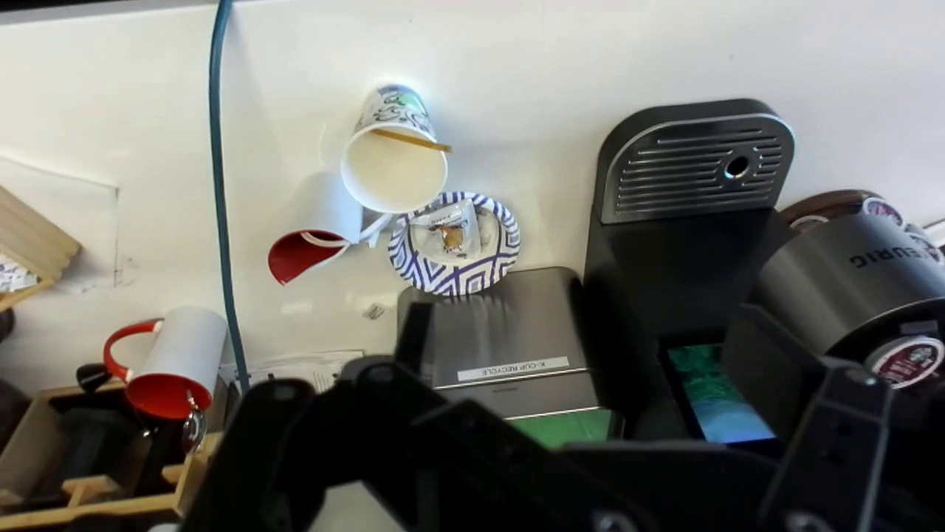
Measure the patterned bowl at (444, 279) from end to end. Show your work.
Real size ≈ 14.9 cm
Opposite edges: (388, 243), (519, 243)
Size in pixels = 519 - 388 = 131 px
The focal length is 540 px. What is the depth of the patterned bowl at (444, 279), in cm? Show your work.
Distance from the camera = focal length · real size / size in pixels = 540 · 14.9 / 131 = 61.4 cm
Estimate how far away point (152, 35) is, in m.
0.468
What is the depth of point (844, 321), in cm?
36.6
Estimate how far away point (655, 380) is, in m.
0.470
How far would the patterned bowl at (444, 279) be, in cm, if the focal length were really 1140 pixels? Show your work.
Distance from the camera = focal length · real size / size in pixels = 1140 · 14.9 / 131 = 129.7 cm
